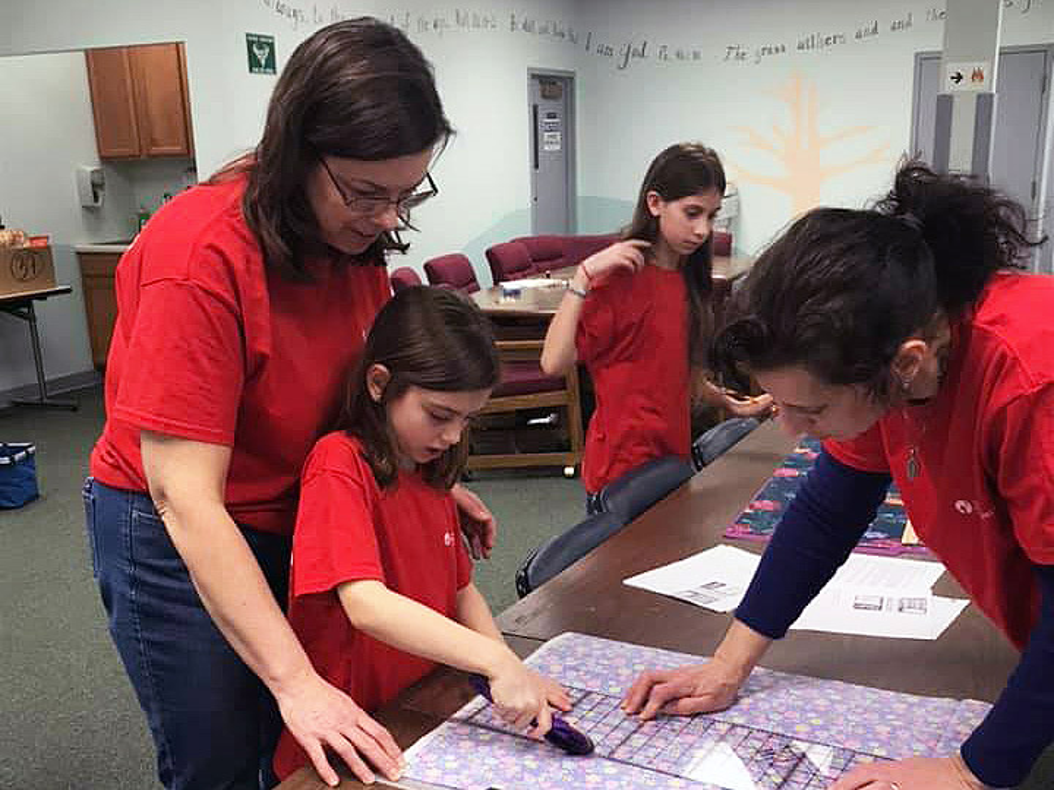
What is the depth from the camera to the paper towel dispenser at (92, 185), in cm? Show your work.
Edges: (90, 166), (92, 210)
Real size across the line of sight ≈ 29.2 cm
Size in pixels = √((92 - 90)² + (210 - 166)²) = 44 px
Focal length ≈ 1000 px
Depth = focal length × real size / size in pixels = 1000 × 29.2 / 44 = 663.6 cm
